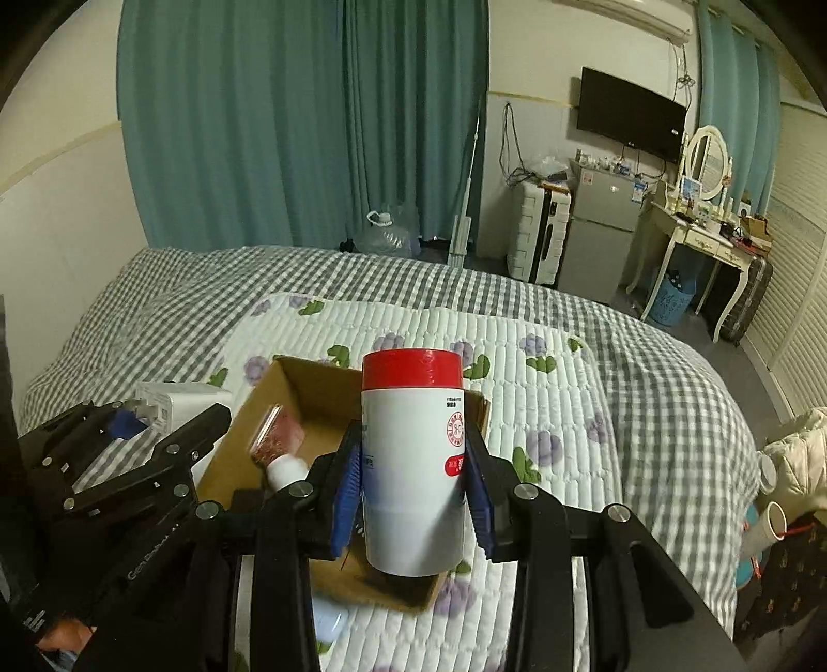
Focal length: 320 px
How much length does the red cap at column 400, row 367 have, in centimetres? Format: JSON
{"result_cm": 3.1}
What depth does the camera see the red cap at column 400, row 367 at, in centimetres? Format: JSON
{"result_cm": 9.5}
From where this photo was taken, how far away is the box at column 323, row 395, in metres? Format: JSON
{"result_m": 0.339}
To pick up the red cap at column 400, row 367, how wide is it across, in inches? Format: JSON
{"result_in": 0.5}
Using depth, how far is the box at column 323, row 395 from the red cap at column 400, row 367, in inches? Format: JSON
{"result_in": 10.5}
